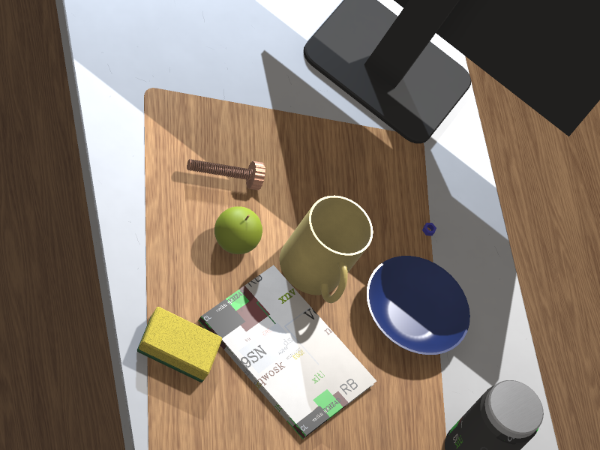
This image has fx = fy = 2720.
depth to the mug near x=326, y=247: 3.55m
depth of the book near x=287, y=351: 3.56m
camera-to-bowl near x=418, y=305 distance: 3.69m
pixel x=339, y=250 → the mug near x=326, y=247 length: 0.13m
further back: pixel x=358, y=373 or pixel x=598, y=191: pixel x=598, y=191
dist the book near x=287, y=351 to the bowl near x=418, y=305: 0.22m
